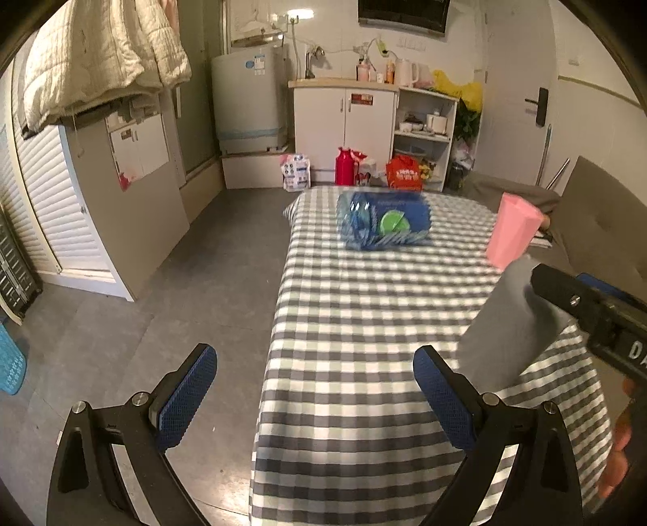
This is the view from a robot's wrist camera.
[request] Taking depth into account, what's the distance between the spot at pixel x=297, y=144 and the spot at pixel x=448, y=126, in feet? Reply in plain English.
[reply] Estimated: 3.9 feet.
[request] how about the spot at pixel x=364, y=168, is it farther than 2 feet from the camera
[reply] yes
[request] Estimate depth: the spot at pixel x=297, y=207. In feet, please. Reply in plain English.
[reply] Maybe 1.3 feet.
[request] how far away is the spot at pixel x=406, y=148 from the spot at pixel x=481, y=117
In feet, please. Reply in plain English.
[reply] I get 2.5 feet.
[request] Please compute the straight-line distance between the spot at pixel x=197, y=179 and the spot at pixel x=297, y=207. In feet, please. Reply in plain English.
[reply] About 4.4 feet, straight-line.
[request] Find the distance between the spot at pixel x=297, y=144 and the camera. In feet, please. Reply in plain English.
[reply] The camera is 5.3 feet from the spot at pixel x=297, y=144.
[request] The spot at pixel x=406, y=148 closer than the spot at pixel x=197, y=179?
[reply] no
